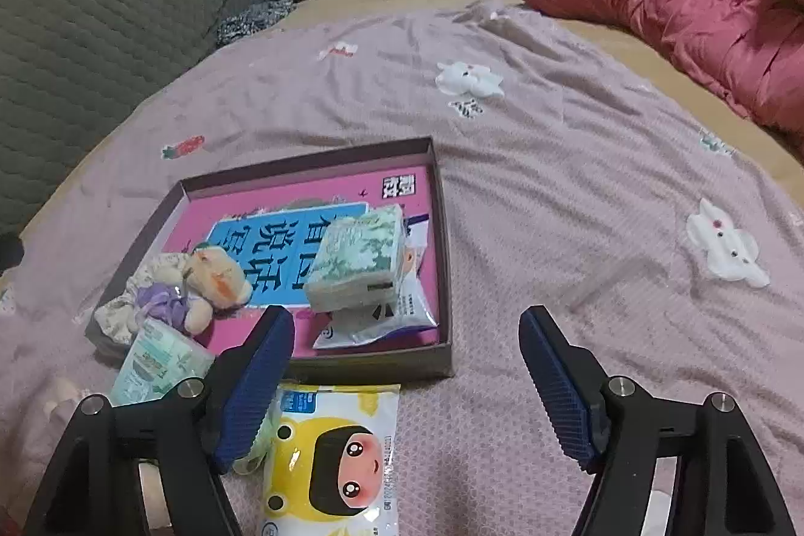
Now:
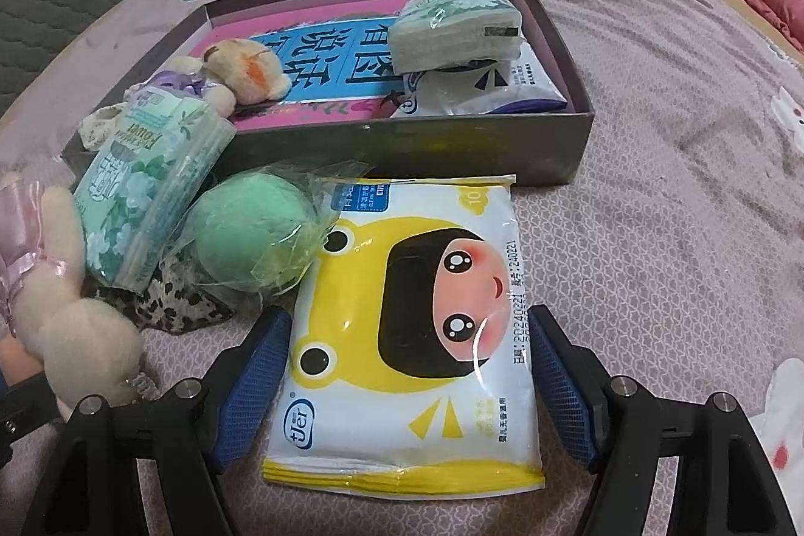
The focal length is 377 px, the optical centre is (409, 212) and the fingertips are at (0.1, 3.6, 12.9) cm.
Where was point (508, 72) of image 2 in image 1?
[395, 303]
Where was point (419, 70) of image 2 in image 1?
[330, 311]
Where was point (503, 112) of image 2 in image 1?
[386, 346]
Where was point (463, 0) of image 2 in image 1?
[353, 258]
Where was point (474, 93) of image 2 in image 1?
[371, 323]
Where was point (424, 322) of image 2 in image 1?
[333, 485]
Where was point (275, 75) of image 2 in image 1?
[239, 285]
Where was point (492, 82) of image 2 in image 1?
[383, 313]
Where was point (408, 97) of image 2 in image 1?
[327, 325]
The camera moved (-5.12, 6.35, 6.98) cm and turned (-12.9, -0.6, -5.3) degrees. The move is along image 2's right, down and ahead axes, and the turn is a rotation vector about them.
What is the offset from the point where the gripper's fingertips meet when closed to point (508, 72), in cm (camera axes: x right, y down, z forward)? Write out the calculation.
Match in image 1: (395, 303)
Lens distortion: too large to triangulate
Estimated depth ≈ 15.2 cm
Right of the camera ≈ 4.3 cm
Down from the camera ≈ -6.1 cm
Offset = (right, down, depth) - fingertips = (4.3, -6.1, 15.2) - (0.1, 3.6, 12.9) = (4.2, -9.7, 2.3) cm
Between the fingers? no
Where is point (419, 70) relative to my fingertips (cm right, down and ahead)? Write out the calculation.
Match in image 1: (330, 311)
Lens distortion: too large to triangulate
Estimated depth ≈ 14.9 cm
Right of the camera ≈ 0.4 cm
Down from the camera ≈ -5.9 cm
Offset = (right, down, depth) - fingertips = (0.4, -5.9, 14.9) - (0.1, 3.6, 12.9) = (0.3, -9.5, 2.0) cm
Between the fingers? no
